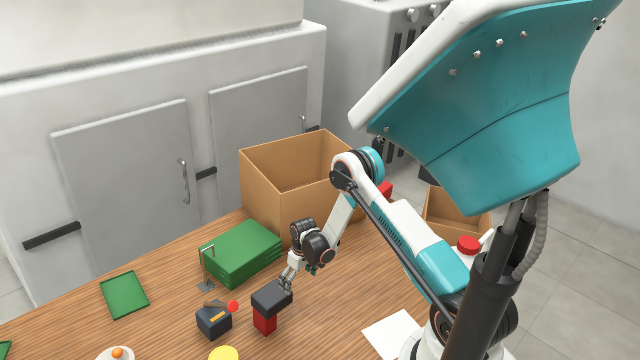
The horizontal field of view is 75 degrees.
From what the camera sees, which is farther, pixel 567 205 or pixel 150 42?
pixel 567 205

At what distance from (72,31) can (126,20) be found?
0.243m

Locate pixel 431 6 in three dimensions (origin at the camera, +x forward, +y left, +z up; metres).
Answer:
(3.221, -0.854, 1.328)

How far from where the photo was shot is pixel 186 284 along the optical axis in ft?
5.862

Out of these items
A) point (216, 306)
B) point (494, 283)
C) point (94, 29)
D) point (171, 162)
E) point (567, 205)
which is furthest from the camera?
point (567, 205)

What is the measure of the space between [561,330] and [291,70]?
238.8 cm

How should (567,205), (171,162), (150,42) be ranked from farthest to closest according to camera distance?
(567,205) > (171,162) > (150,42)

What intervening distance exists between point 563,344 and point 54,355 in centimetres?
267.8

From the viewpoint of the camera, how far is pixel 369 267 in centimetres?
193.6

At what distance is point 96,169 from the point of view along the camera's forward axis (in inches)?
82.08

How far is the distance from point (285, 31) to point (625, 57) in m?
2.542

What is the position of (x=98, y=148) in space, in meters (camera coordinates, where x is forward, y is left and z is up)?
(2.046, 1.077, 0.153)

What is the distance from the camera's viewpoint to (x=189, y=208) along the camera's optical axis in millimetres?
2631

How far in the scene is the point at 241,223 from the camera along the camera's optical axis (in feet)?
6.460

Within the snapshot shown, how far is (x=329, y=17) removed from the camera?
10.983ft

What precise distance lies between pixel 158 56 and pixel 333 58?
1679 millimetres

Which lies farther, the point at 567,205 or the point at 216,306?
the point at 567,205

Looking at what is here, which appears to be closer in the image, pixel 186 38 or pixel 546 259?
pixel 186 38

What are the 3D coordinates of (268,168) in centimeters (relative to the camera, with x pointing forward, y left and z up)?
(223.7, 27.4, 6.1)

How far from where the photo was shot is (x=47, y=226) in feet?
6.750

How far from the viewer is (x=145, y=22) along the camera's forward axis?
2.042 m

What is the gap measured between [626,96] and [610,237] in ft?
3.728

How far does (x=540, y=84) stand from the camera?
0.400 metres
